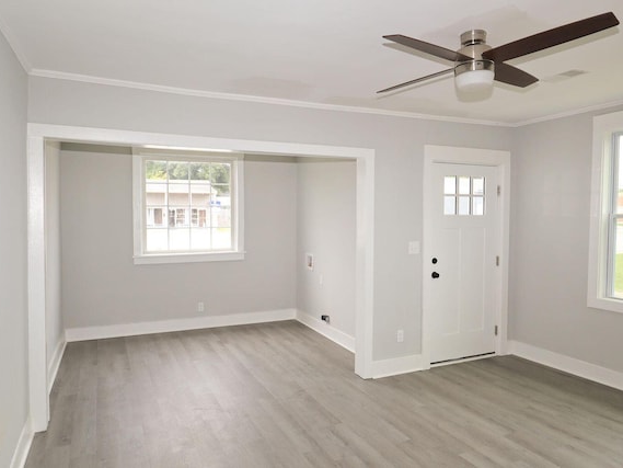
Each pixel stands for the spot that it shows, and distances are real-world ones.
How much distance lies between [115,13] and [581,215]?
13.9ft

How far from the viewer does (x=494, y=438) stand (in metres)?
3.15

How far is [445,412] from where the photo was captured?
3.57 m

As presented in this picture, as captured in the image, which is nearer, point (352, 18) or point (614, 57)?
point (352, 18)

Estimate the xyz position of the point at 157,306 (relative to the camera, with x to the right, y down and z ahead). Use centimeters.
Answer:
(-194, 91, 569)

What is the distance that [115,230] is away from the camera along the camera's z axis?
544 cm

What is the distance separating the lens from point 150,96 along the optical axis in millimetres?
3386

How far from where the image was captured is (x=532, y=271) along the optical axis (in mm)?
4849

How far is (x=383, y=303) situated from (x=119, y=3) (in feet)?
10.8

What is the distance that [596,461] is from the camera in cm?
288

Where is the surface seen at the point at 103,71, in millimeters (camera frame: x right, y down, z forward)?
(-1407, -1096, 3062)

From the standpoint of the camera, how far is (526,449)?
3010 mm

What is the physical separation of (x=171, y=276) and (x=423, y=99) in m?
3.71

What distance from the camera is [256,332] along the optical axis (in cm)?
576

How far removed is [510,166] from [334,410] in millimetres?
3228

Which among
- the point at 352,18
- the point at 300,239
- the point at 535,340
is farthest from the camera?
the point at 300,239

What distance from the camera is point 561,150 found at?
4.54m

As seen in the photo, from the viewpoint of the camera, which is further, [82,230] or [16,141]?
[82,230]

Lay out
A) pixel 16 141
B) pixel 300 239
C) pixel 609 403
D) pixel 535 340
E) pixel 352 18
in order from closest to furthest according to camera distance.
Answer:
pixel 352 18
pixel 16 141
pixel 609 403
pixel 535 340
pixel 300 239

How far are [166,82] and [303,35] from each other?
133cm

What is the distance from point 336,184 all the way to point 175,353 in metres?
2.62

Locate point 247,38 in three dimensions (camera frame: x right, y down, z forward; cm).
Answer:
(-35, -107, 249)

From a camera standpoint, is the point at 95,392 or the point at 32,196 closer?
the point at 32,196
